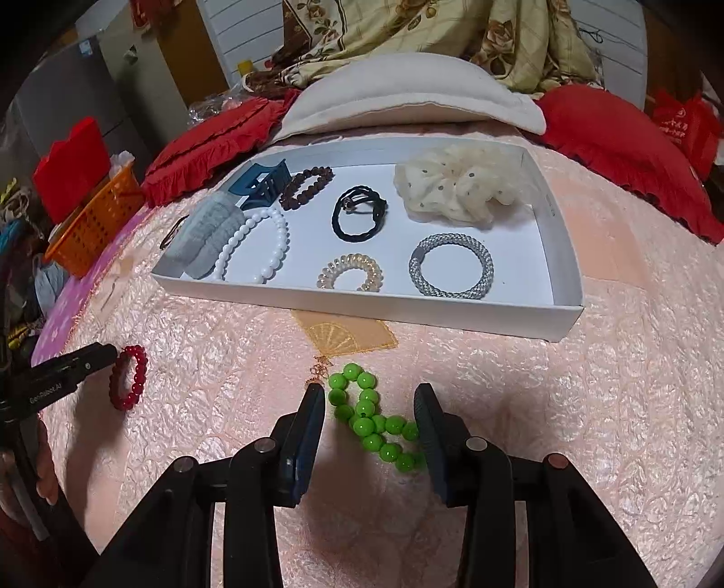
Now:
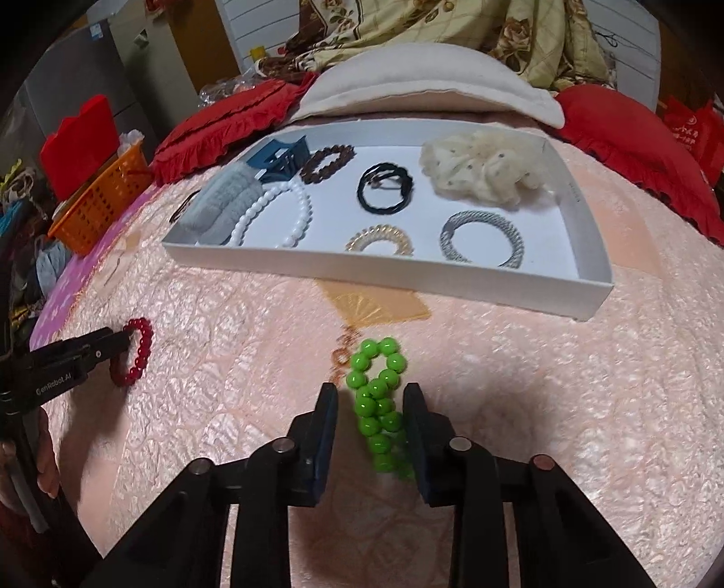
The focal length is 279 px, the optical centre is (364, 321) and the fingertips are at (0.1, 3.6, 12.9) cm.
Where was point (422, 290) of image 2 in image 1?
[390, 319]
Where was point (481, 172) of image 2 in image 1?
[452, 192]
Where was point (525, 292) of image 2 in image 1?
[491, 319]
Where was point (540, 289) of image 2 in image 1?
[506, 315]
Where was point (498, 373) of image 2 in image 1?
[462, 399]
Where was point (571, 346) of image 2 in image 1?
[540, 369]
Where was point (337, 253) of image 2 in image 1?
[307, 290]
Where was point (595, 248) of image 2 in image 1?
[568, 269]
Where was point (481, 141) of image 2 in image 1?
[455, 157]
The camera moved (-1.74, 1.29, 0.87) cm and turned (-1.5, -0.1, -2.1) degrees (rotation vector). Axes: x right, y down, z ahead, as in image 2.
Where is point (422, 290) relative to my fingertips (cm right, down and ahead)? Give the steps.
Same point in image 1: (390, 319)
Lens distortion: small
With the camera's turn undone = (390, 319) rotated by (1.5, 0.1, 2.1) degrees = (391, 313)
Parallax in x = 391 − 422 = -31 px
Pixels from centre = 391 − 364 = 27 px
Depth = (focal length × move right − pixels from centre × move ahead) / parallax = (279 × (-1.74) − 27 × 0.87) / (-31) = (-485.46 − 23.49) / (-31) = -508.95 / (-31) = 16.4 cm
Right of the camera = (x − centre x) × depth / focal length = (422 − 364) × 16.4 / 279 = 3.4 cm
Down from the camera = (y − centre y) × depth / focal length = (290 − 321) × 16.4 / 279 = -1.8 cm
From the fingertips = (right, down, depth) − fingertips = (3.4, -1.8, 16.4) − (0.1, 3.6, 12.9) = (3.3, -5.4, 3.5) cm
Is that point where the fingertips would close? no
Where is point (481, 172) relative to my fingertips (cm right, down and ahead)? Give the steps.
Same point in image 1: (452, 192)
Lens distortion: too large to triangulate
Depth ≈ 17.1 cm
Right of the camera ≈ 8.6 cm
Down from the camera ≈ -10.9 cm
From the fingertips = (right, down, depth) − fingertips = (8.6, -10.9, 17.1) − (0.1, 3.6, 12.9) = (8.5, -14.5, 4.2) cm
Is that point where the fingertips would close? no
